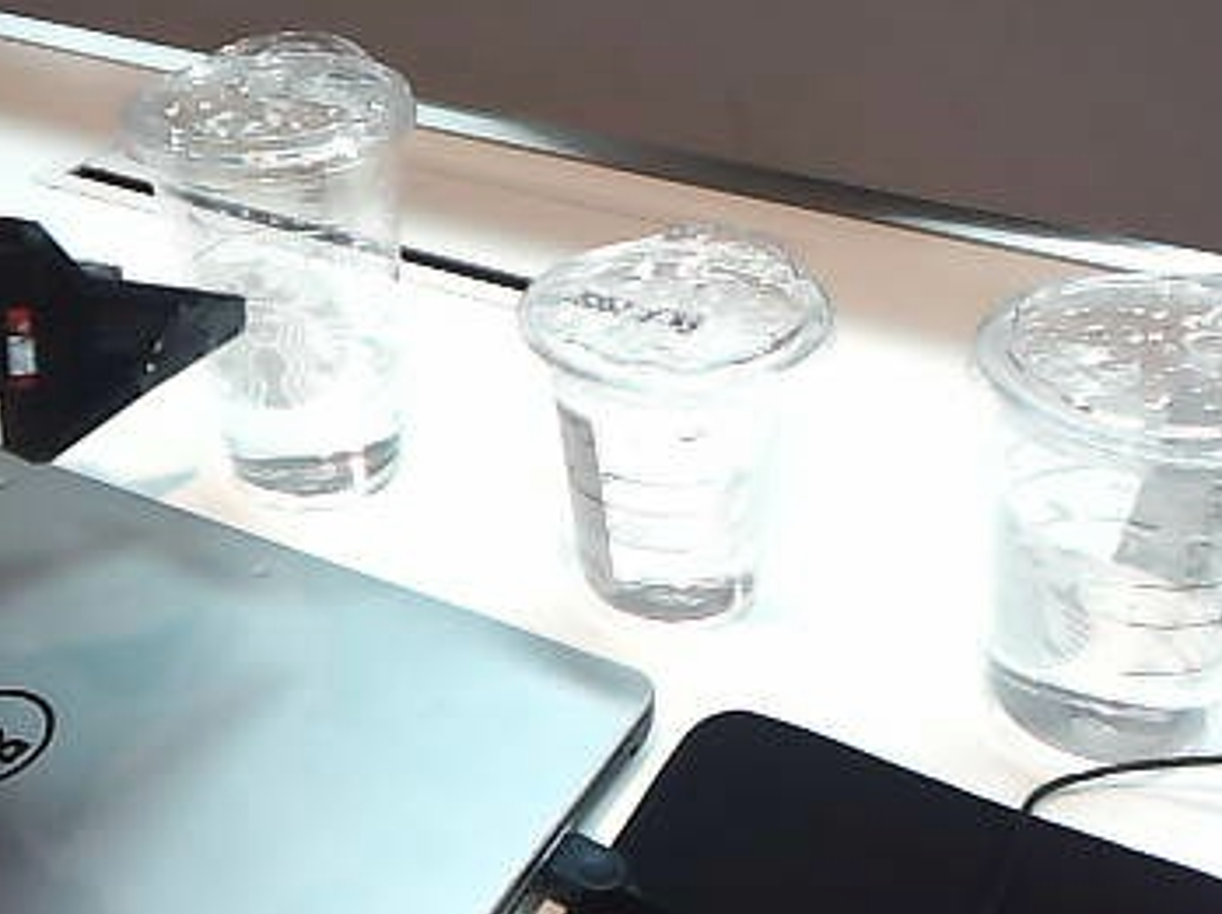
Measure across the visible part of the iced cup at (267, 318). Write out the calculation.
Actual size ≈ 16.0 cm
Edge pixels: (267, 36), (267, 488)
Apparent size = 488 − 36 = 452 px
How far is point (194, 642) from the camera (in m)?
0.490
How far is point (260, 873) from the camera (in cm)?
41.3
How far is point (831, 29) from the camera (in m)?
0.725
